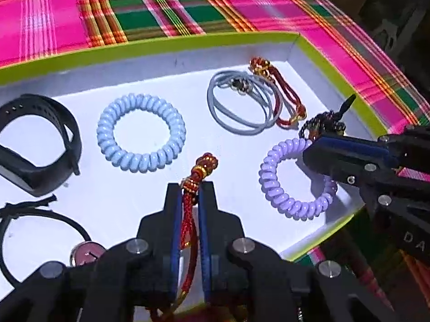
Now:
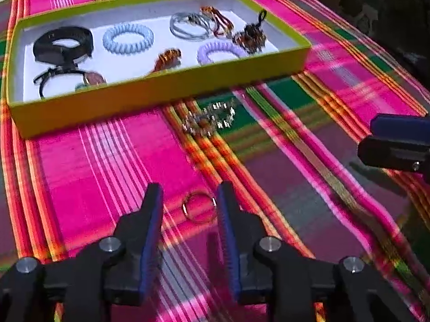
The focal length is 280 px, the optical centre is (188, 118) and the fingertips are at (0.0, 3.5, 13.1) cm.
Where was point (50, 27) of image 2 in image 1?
[9, 94]
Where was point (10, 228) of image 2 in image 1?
out of view
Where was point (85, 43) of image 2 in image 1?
[67, 150]
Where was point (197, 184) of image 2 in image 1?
out of view
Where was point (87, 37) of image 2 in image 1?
[70, 132]
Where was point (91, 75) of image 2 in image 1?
[83, 248]
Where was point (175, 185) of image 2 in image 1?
out of view
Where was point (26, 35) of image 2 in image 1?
out of view
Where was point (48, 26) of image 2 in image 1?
[7, 91]
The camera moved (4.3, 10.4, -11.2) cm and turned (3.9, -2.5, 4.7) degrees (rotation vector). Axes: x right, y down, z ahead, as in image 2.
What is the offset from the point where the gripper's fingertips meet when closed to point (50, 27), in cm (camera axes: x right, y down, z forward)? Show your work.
Same point in image 1: (9, 94)
Lens distortion: too large to triangulate
Depth by eye ≈ 27.1 cm
Right of the camera ≈ -15.3 cm
Down from the camera ≈ -10.1 cm
From the fingertips = (right, down, depth) − fingertips = (-15.3, -10.1, 27.1) − (0.0, 3.5, 13.1) = (-15.3, -13.6, 14.0) cm
Is that point where the fingertips would close? no
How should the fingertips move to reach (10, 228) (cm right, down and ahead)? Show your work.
Same point in image 1: out of view, so can't triangulate
Depth by eye ≈ 13.5 cm
Right of the camera ≈ -10.8 cm
Down from the camera ≈ 6.7 cm
From the fingertips = (right, down, depth) − fingertips = (-10.8, 6.7, 13.5) − (0.0, 3.5, 13.1) = (-10.8, 3.2, 0.4) cm
Is that point where the fingertips would close? no
